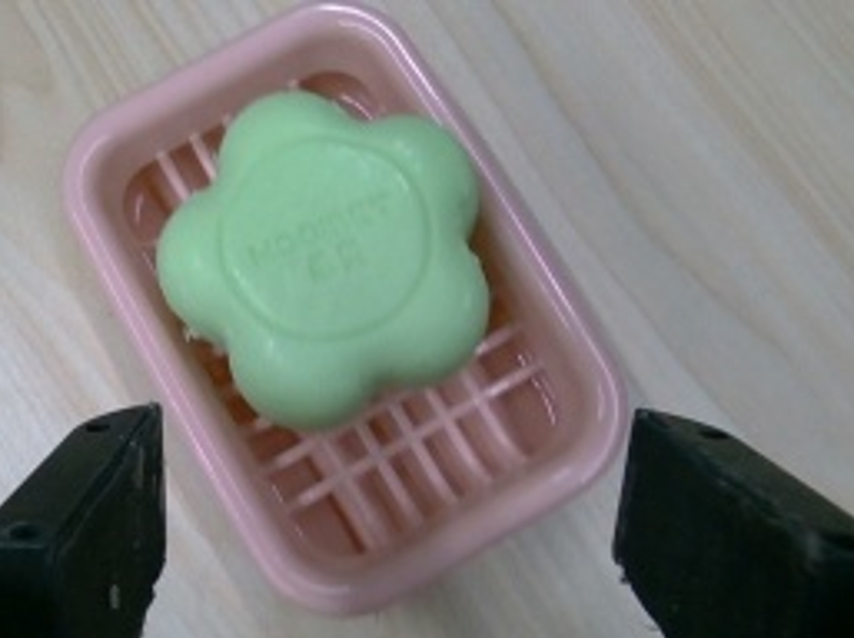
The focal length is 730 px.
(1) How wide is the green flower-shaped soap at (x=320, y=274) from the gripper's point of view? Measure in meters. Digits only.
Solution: 0.057
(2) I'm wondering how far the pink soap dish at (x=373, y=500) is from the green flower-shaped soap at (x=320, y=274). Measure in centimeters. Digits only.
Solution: 5.7
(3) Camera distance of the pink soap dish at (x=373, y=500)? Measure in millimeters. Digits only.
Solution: 163
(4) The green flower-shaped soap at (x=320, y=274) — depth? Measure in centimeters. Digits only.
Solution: 13.1
